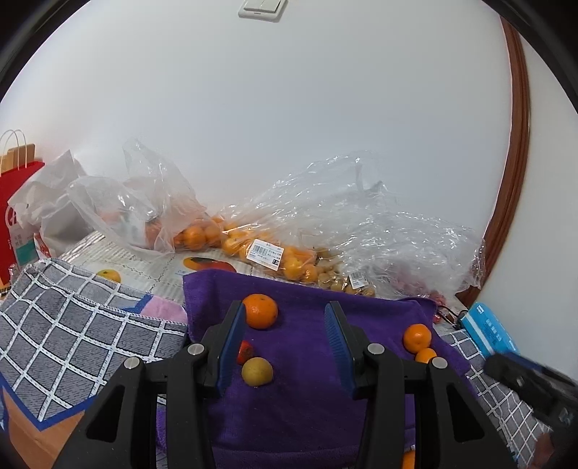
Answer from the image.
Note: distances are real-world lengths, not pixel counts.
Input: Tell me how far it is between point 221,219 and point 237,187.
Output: About 7.1 cm apart.
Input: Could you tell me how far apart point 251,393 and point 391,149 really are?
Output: roughly 46.8 cm
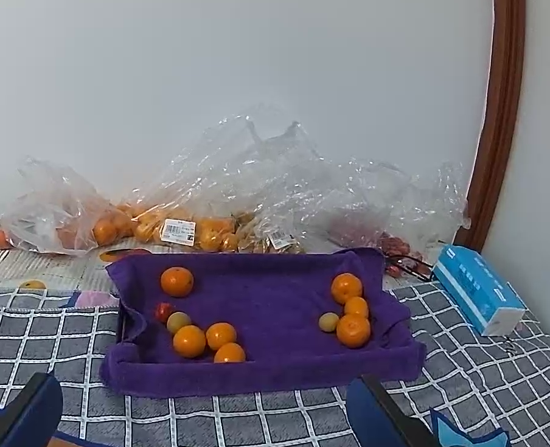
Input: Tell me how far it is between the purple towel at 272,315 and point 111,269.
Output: About 21.2 cm apart.
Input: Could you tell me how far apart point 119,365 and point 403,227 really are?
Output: roughly 54.7 cm
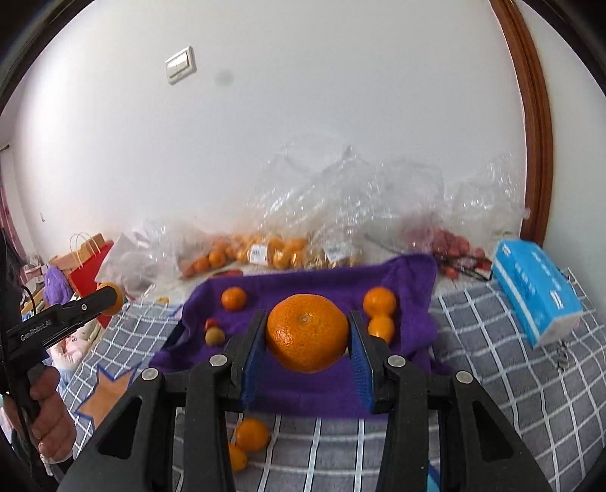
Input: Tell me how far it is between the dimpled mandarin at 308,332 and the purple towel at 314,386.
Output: About 16.4 cm apart.
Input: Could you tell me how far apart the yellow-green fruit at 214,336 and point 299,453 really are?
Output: roughly 19.1 cm
